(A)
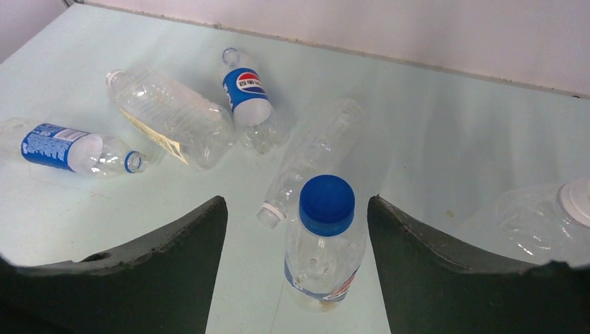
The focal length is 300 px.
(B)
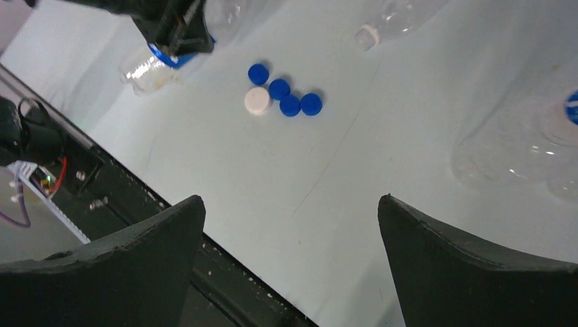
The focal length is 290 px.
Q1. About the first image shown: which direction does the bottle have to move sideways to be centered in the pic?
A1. right

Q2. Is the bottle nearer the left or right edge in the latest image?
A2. right

